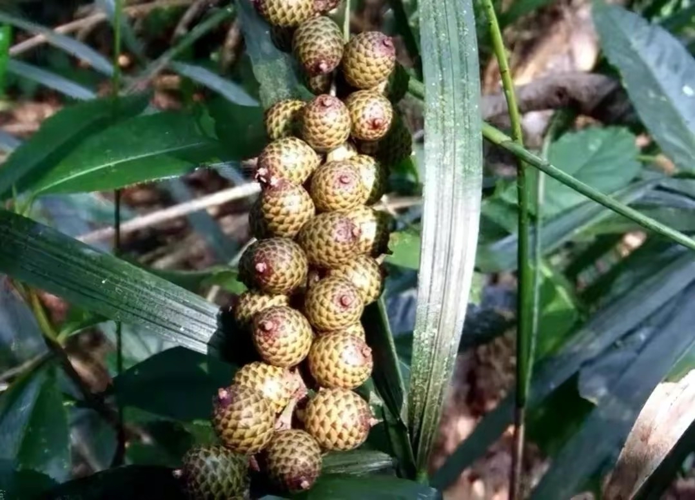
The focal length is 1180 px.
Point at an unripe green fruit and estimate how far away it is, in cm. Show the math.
Pixel: (242, 419)
Endpoints: (224, 388), (260, 450)
Size in pixels = √((260 − 224)² + (450 − 388)²) = 72 px
Physical size ≈ 1.8 cm
Distance from the camera = focal length × physical size ÷ size in pixels = 1180 × 1.8 ÷ 72 = 29.5 cm
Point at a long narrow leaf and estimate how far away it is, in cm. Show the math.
Pixel: (50, 80)
Endpoints: (8, 63), (95, 96)
Size in pixels = √((95 − 8)² + (96 − 63)²) = 93 px
Physical size ≈ 4.3 cm
Distance from the camera = focal length × physical size ÷ size in pixels = 1180 × 4.3 ÷ 93 = 54.6 cm
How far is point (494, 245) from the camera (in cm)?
49.3
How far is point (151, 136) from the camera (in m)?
0.37
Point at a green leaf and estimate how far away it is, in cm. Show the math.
Pixel: (132, 154)
Endpoints: (32, 187), (215, 141)
Size in pixels = √((215 − 32)² + (187 − 141)²) = 189 px
Physical size ≈ 5.9 cm
Distance from the camera = focal length × physical size ÷ size in pixels = 1180 × 5.9 ÷ 189 = 36.8 cm
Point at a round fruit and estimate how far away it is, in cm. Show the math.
Pixel: (338, 419)
Endpoints: (305, 410), (371, 428)
Size in pixels = √((371 − 305)² + (428 − 410)²) = 68 px
Physical size ≈ 1.7 cm
Distance from the camera = focal length × physical size ÷ size in pixels = 1180 × 1.7 ÷ 68 = 29.5 cm
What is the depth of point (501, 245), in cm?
49.2
